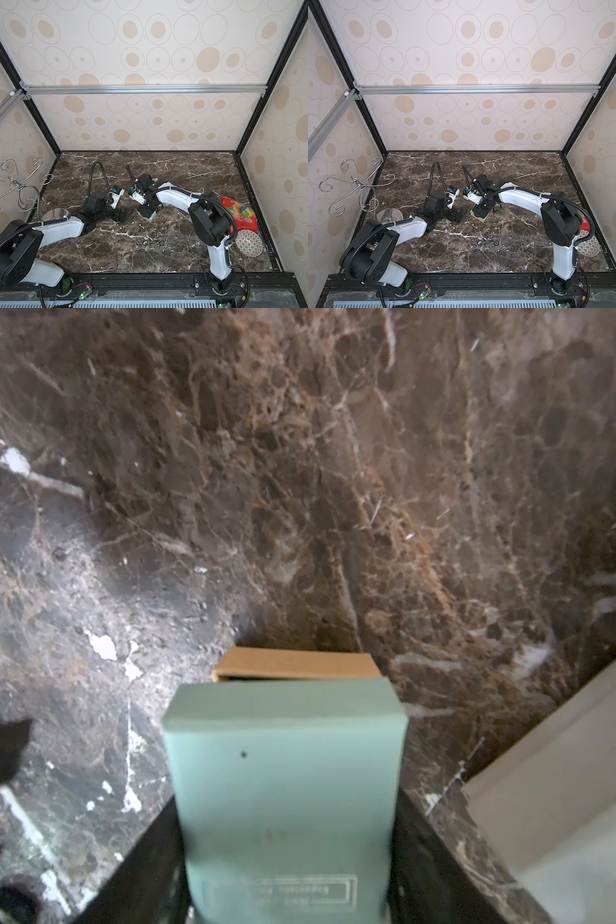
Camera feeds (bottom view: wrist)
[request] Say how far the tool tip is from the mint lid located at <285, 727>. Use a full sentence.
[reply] From the end effector fingertips to the mint lid located at <285, 727> it is 3.7 centimetres.
